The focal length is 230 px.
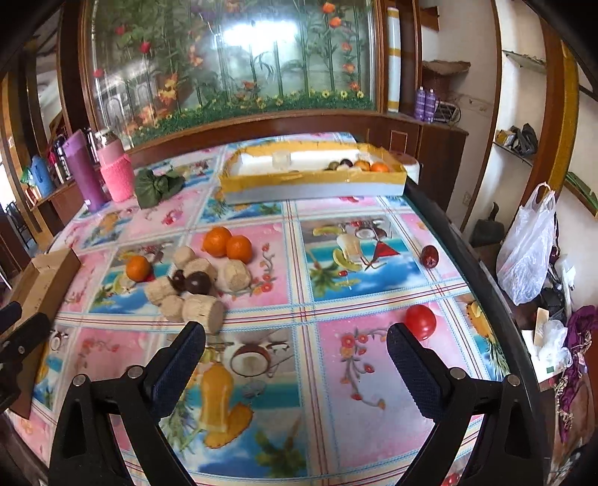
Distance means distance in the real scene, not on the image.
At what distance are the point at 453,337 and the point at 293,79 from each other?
1400 millimetres

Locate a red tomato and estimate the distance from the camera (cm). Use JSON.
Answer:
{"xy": [421, 321], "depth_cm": 15.9}

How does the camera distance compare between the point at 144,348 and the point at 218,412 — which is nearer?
the point at 218,412

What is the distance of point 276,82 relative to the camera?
1.025 m

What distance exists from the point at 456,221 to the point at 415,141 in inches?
27.17

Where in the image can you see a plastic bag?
(530,242)

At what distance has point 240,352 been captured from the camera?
0.582ft

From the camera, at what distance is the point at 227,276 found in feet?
0.708

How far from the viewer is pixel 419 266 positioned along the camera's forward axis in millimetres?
232

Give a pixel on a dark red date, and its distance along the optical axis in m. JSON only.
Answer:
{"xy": [430, 255], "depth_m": 0.218}

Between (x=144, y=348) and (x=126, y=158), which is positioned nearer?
(x=144, y=348)

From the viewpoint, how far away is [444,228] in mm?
270

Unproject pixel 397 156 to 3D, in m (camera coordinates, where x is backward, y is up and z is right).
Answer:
(-1.111, 0.573, 0.572)

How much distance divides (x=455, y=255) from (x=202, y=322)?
0.289m

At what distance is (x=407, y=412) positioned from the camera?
0.418 feet

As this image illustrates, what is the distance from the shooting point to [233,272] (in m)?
0.214

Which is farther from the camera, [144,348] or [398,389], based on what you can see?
[144,348]

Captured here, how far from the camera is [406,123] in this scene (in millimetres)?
1068

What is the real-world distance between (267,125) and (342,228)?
109.0 cm

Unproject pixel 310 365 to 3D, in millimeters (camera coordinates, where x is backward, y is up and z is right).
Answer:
(-167, -84, 12)
